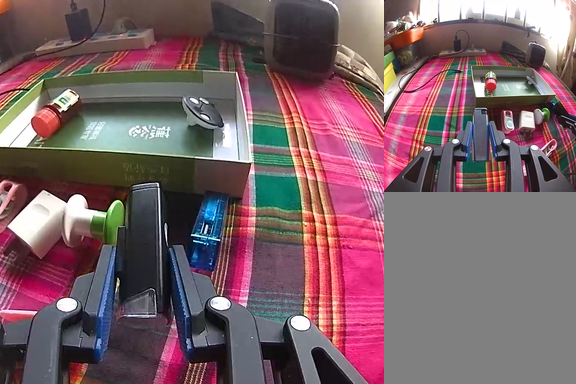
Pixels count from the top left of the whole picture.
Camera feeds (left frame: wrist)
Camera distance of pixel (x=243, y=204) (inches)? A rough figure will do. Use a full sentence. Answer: Pixel (x=243, y=204) appears at a camera distance of 8 in.
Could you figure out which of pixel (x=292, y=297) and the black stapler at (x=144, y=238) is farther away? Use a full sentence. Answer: Between pixel (x=292, y=297) and the black stapler at (x=144, y=238), the object deeper in the scene is pixel (x=292, y=297).
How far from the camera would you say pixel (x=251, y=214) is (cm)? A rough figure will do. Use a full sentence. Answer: The range from the camera to pixel (x=251, y=214) is 19 cm.
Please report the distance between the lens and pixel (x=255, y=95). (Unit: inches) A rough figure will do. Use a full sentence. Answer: Pixel (x=255, y=95) is at a depth of 12 in.
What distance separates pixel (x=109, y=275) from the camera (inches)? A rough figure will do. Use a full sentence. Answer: The range from the camera to pixel (x=109, y=275) is 4 in.
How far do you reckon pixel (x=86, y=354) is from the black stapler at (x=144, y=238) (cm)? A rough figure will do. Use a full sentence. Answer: The real-world distance between pixel (x=86, y=354) and the black stapler at (x=144, y=238) is approximately 6 cm.
